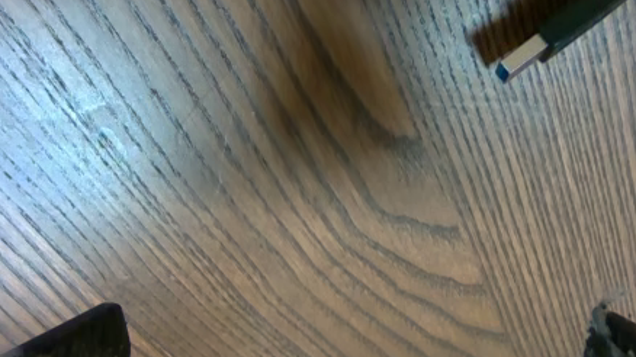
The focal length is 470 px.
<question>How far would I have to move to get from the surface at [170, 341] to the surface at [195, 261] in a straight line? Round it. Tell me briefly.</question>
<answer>0.04 m or so.</answer>
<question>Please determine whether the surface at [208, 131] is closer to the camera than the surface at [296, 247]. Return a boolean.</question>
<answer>true</answer>
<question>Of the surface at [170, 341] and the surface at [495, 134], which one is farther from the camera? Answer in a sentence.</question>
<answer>The surface at [170, 341] is further away.</answer>
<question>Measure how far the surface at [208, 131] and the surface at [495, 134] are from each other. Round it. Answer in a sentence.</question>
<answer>They're about 0.09 m apart.</answer>
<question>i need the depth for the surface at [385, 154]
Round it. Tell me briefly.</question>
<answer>Depth: 0.15 m.</answer>
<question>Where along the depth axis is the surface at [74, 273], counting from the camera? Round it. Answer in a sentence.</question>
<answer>I'd say 0.17 m.</answer>
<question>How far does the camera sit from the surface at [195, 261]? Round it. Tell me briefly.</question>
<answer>0.17 m.</answer>
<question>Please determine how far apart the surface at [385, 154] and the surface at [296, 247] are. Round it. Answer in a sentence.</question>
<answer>It's about 0.05 m.</answer>
